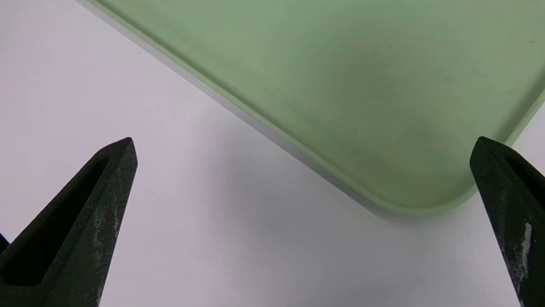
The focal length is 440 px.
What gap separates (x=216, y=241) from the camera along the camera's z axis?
0.226 metres

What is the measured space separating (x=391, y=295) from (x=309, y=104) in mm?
103

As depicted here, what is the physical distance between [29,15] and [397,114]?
247mm

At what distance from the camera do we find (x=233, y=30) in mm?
253

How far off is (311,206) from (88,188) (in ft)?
0.455

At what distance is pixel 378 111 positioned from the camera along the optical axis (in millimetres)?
223

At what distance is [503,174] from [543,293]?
29mm

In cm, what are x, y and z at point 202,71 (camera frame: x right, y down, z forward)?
(-4.0, -4.6, 25.1)

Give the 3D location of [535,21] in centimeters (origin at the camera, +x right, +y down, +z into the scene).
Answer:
(12.8, -6.4, 21.8)

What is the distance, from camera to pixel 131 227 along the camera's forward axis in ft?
0.783

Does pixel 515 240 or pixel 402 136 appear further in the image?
pixel 402 136

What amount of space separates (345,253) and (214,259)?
6.7cm

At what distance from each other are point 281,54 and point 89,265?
0.585 feet

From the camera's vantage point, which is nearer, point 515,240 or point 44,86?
point 515,240

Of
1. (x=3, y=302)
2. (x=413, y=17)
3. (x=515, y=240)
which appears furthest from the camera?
(x=413, y=17)

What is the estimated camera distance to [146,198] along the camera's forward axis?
0.241 m

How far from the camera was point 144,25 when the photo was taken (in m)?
0.267

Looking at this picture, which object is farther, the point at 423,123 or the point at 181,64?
the point at 181,64

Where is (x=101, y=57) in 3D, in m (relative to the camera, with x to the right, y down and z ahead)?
(-0.105, -0.059, 0.271)

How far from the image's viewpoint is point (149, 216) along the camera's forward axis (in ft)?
0.781

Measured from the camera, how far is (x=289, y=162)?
0.750 ft

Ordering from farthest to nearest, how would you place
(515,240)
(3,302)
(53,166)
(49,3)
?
1. (49,3)
2. (53,166)
3. (515,240)
4. (3,302)

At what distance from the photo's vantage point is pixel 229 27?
0.254 m
